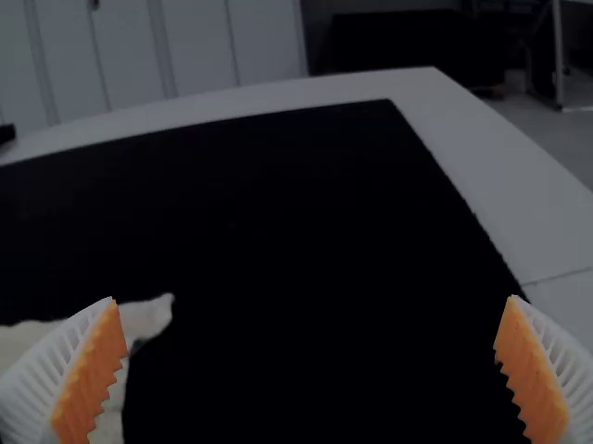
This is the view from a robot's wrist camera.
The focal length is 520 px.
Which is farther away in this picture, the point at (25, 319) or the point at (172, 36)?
My answer is the point at (172, 36).
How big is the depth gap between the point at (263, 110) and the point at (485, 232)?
Around 44.3 cm deeper.
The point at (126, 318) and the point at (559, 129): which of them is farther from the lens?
The point at (559, 129) is farther.
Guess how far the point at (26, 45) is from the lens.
About 298.8 cm.
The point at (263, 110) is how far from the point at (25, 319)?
About 62.1 cm, straight-line.
